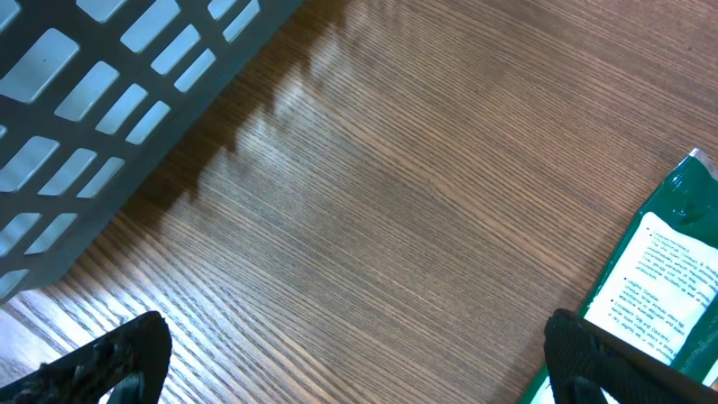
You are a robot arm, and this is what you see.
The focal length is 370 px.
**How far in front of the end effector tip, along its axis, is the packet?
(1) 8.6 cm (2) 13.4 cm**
1

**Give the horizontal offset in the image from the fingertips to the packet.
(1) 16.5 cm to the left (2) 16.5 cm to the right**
2

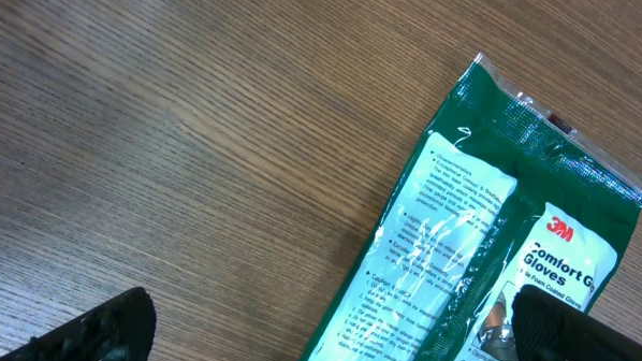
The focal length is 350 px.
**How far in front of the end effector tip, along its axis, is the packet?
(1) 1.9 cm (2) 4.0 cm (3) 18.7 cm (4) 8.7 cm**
4

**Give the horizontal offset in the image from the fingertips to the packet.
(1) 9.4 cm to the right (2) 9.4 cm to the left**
1

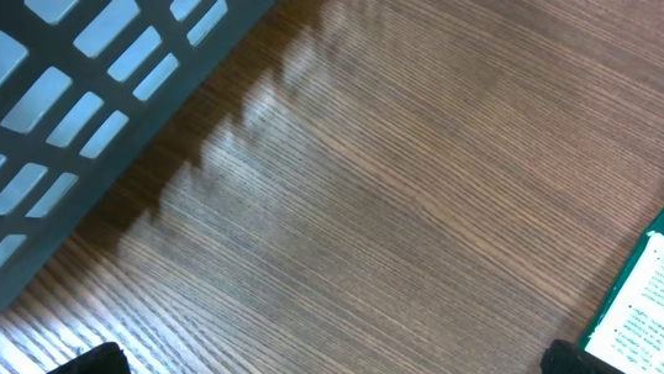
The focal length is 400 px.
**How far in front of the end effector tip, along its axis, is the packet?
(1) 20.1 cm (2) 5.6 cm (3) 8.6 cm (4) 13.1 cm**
3

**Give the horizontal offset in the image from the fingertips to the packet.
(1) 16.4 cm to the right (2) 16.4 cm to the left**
1

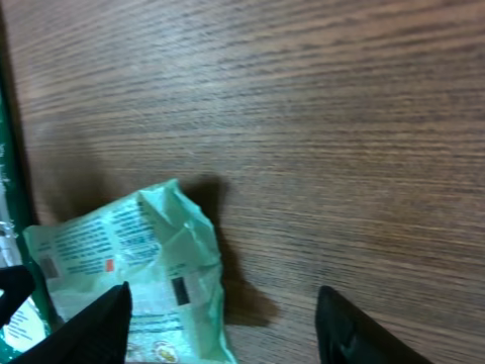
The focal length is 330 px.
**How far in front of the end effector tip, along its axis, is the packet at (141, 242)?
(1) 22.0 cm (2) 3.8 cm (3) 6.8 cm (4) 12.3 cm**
2

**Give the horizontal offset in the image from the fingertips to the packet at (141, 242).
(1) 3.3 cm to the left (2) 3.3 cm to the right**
1

